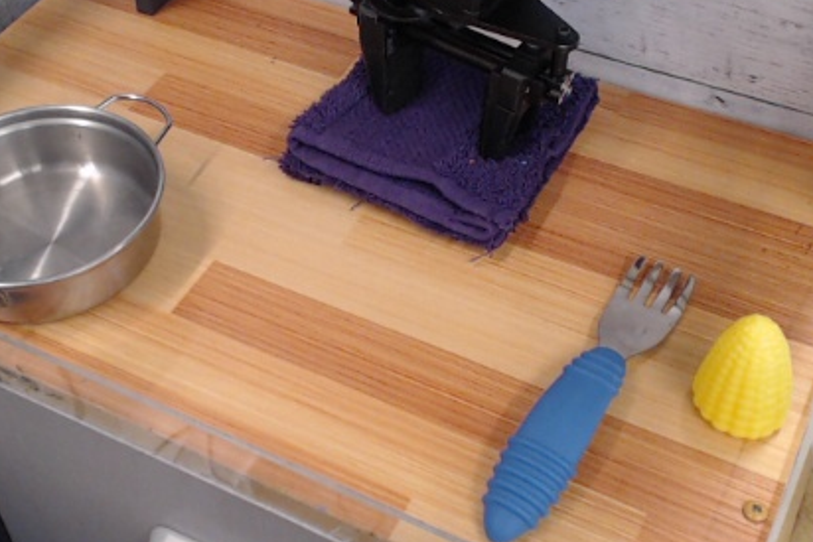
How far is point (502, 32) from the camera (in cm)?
45.5
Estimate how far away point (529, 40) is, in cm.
45.1
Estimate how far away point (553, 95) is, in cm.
46.4
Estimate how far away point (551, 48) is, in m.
0.45
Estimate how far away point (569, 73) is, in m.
0.46
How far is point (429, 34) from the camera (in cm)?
48.5
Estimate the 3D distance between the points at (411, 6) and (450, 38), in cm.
2.6
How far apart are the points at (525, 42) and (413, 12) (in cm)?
5.9
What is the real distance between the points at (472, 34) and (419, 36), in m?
0.02
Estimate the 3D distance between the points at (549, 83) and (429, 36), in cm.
5.6
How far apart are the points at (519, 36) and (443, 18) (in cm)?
3.1
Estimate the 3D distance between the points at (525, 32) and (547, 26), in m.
0.009
